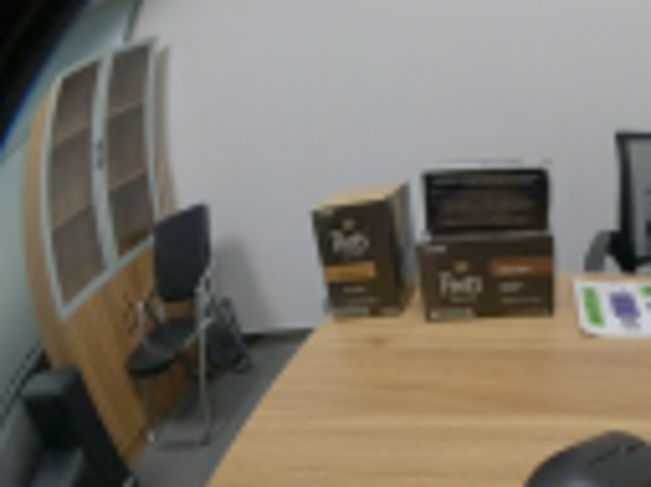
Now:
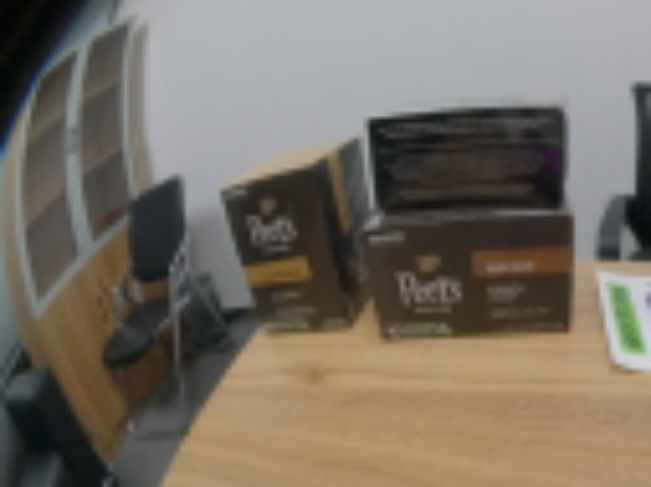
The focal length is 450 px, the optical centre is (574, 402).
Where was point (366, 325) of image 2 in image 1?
[413, 312]
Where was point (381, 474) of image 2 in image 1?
[431, 389]
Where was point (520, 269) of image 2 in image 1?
[520, 271]
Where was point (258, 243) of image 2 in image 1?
[338, 251]
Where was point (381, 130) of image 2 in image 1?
[432, 179]
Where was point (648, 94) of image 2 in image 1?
[628, 140]
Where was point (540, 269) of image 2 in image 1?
[533, 271]
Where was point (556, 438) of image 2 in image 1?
[543, 370]
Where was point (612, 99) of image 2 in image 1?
[598, 147]
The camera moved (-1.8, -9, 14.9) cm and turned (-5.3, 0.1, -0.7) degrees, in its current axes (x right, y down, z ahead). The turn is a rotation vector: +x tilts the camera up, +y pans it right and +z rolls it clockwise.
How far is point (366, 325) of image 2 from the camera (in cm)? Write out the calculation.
In image 1: (413, 312)
Lens distortion: too large to triangulate
Estimated depth ≈ 34.4 cm
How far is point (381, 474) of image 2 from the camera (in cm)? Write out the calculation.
In image 1: (431, 389)
Lens distortion: too large to triangulate
Estimated depth ≈ 24.0 cm
